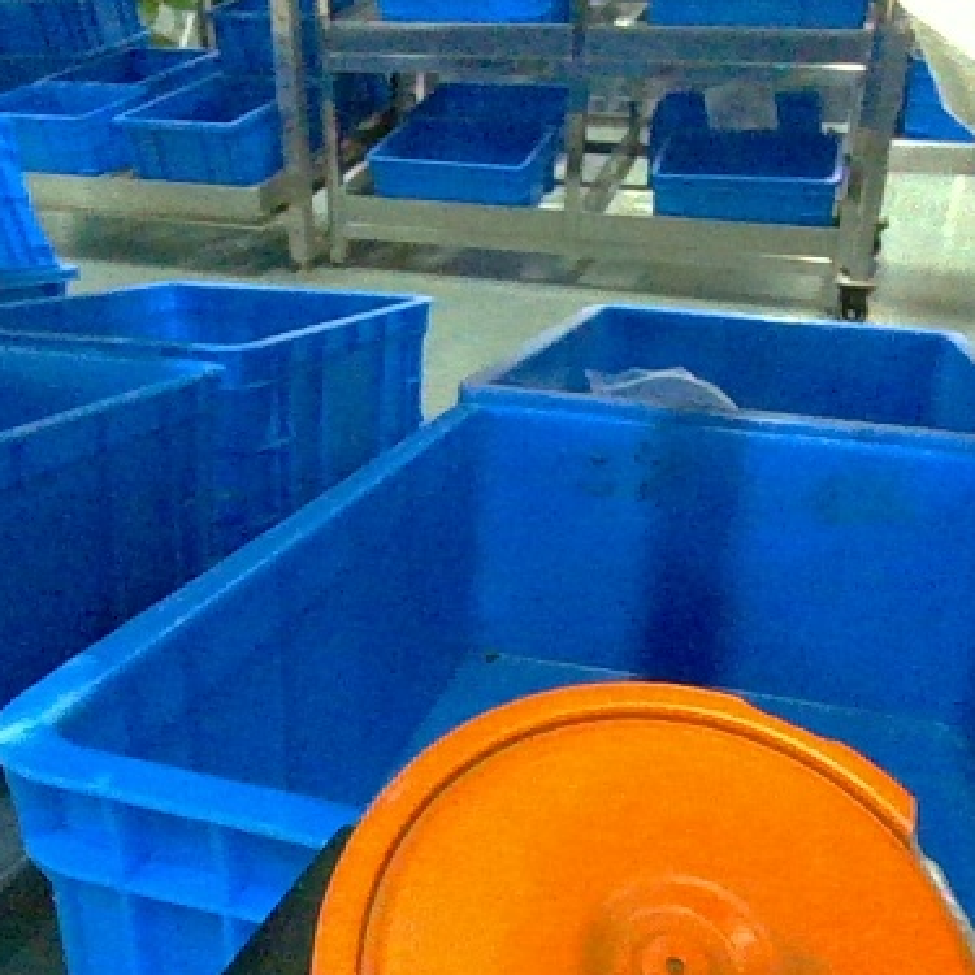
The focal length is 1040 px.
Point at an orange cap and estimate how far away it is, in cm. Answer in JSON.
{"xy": [646, 960], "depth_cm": 6.4}
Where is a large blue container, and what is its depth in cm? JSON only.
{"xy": [916, 388], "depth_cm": 97.7}
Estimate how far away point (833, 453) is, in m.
0.581
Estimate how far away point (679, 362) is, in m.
1.014
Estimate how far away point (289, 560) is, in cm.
37.9
